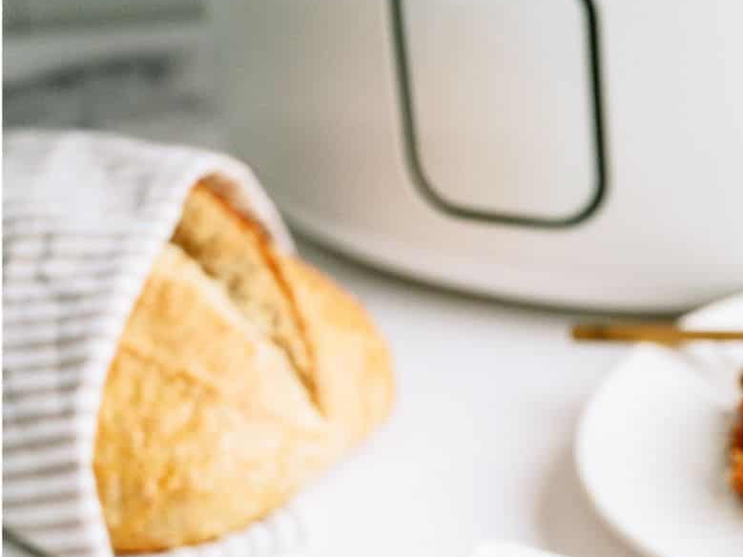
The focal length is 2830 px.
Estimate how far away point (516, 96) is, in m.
1.09
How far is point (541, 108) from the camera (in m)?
1.09
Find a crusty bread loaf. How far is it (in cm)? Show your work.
Location: (229, 382)
Edges: (146, 550), (290, 256)
Apparent size = √((290 - 146)² + (550 - 256)²) = 327 px
True size ≈ 11.8 cm
Distance = focal length · true size / apparent size = 2830 · 11.8 / 327 = 102.1 cm
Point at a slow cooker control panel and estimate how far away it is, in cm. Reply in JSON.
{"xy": [500, 88], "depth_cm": 108.8}
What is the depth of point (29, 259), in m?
1.02
